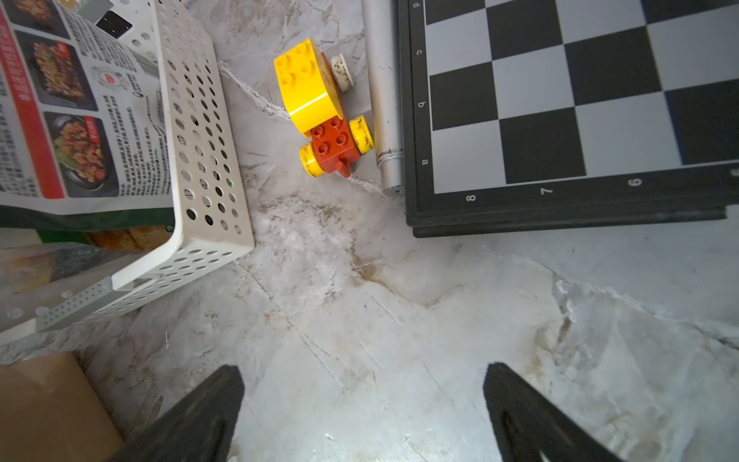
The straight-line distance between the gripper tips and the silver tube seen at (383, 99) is 17.7 centimetres.
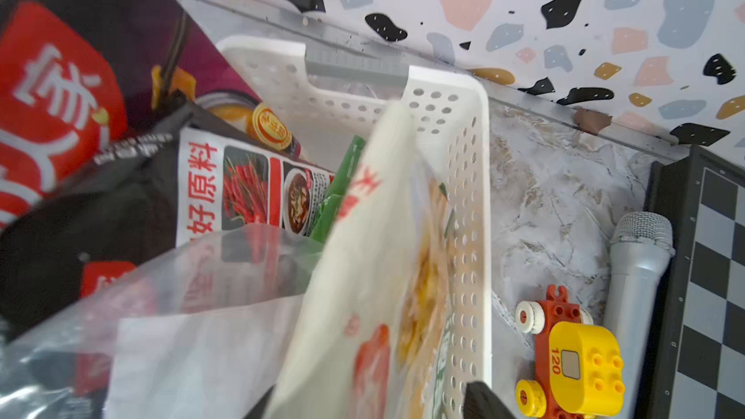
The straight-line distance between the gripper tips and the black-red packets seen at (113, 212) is 11.5 centimetres.
